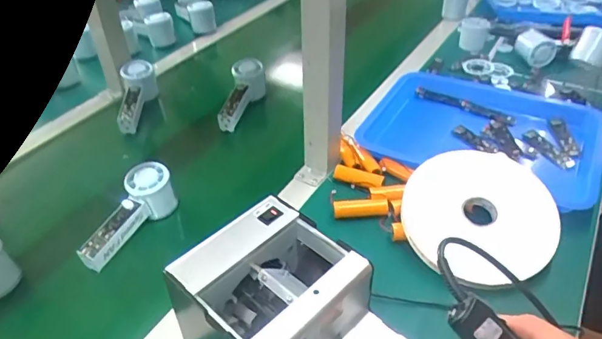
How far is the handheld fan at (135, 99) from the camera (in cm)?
83.9
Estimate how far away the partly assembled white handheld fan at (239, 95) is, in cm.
83.5
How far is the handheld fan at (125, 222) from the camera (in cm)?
61.5
